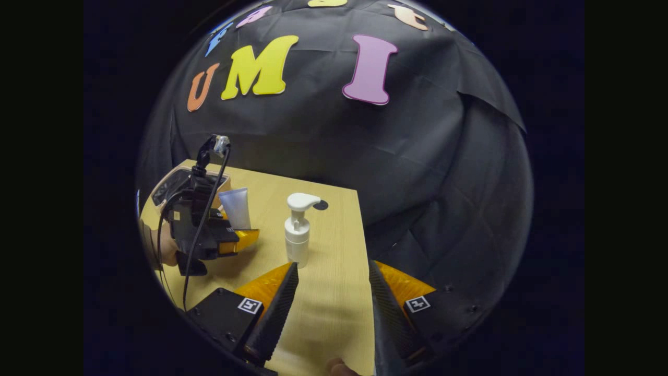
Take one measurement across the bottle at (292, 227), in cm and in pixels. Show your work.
Actual size ≈ 4.6 cm
Edge pixels: (283, 225), (309, 231)
Size in the image = √((309 - 283)² + (231 - 225)²) = 27 px
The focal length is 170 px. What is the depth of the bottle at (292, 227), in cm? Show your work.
Depth = focal length · actual size / size in the image = 170 · 4.6 / 27 = 29.0 cm
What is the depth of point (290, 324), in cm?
24.1
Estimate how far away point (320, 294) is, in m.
0.316
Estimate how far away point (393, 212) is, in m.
0.833
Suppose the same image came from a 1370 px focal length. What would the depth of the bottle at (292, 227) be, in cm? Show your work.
Depth = focal length · actual size / size in the image = 1370 · 4.6 / 27 = 233.4 cm
